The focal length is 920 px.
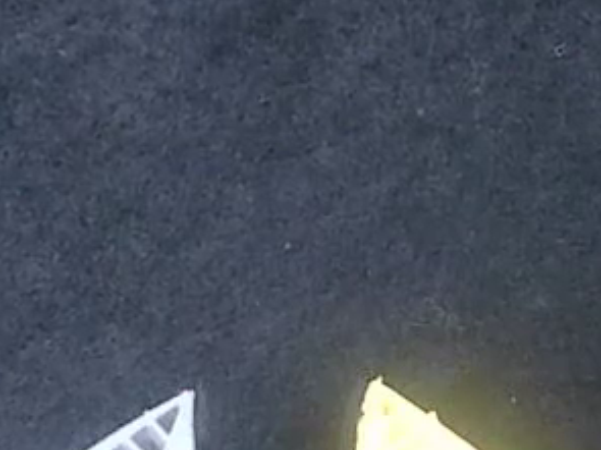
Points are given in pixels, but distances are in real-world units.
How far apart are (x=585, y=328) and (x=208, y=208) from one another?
0.254 feet

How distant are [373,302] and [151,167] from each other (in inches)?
1.94

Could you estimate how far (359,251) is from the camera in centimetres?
17.8

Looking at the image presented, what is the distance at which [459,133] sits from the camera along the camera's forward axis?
0.612 feet

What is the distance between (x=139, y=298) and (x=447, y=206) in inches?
2.46

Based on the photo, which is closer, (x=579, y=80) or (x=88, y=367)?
(x=88, y=367)

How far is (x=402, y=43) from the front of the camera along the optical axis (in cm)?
18.9

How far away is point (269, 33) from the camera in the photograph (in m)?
0.185

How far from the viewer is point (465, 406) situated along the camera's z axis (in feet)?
0.573

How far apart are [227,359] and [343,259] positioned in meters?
0.029

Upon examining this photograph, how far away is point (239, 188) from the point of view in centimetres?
17.7

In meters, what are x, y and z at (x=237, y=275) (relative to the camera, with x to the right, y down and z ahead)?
(-0.012, 0.010, 0.174)

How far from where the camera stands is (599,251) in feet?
0.610

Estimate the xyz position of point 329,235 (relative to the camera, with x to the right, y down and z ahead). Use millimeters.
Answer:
(5, 2, 178)

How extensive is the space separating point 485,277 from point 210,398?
0.058 meters

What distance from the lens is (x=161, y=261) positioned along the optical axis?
0.172m

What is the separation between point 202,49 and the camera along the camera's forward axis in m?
0.182

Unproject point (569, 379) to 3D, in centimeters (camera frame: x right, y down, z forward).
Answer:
(5.2, 3.0, 17.9)
